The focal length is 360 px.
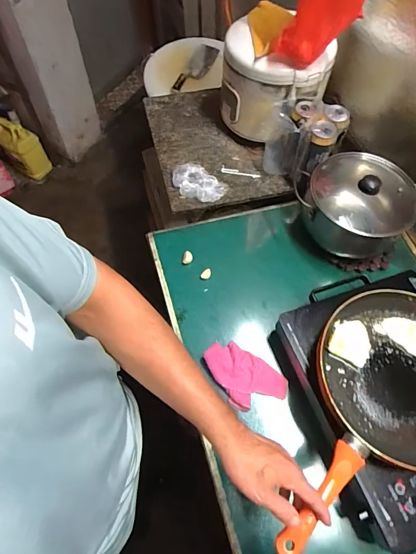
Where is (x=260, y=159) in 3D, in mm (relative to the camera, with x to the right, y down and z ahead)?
(143, -320, 976)

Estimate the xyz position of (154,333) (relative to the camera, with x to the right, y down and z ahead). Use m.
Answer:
(-0.062, 0.066, 0.418)

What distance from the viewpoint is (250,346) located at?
741 millimetres

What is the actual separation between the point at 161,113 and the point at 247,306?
679mm

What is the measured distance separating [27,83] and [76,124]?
41.3cm

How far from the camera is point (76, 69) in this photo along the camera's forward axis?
1751mm

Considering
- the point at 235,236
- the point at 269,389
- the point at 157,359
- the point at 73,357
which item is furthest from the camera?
the point at 235,236

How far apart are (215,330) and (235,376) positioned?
0.12m

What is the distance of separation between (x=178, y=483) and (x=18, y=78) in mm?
1869

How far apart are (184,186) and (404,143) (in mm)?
571

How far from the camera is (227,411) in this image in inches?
17.54

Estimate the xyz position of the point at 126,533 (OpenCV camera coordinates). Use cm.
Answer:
(-12.2, 38.4, 53.8)

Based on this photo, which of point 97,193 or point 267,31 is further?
point 97,193

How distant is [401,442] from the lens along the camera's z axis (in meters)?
0.57

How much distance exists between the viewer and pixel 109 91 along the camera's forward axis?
2.23m

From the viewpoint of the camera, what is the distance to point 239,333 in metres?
0.75

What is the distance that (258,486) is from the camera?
0.42m

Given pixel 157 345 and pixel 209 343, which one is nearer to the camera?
pixel 157 345

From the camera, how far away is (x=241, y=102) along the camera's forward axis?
2.952 ft

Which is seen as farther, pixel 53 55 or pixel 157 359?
pixel 53 55

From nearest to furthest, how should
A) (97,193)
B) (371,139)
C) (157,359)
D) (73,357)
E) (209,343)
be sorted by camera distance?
1. (73,357)
2. (157,359)
3. (209,343)
4. (371,139)
5. (97,193)

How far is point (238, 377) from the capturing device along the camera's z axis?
0.66 m

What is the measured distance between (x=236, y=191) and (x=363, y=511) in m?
0.71
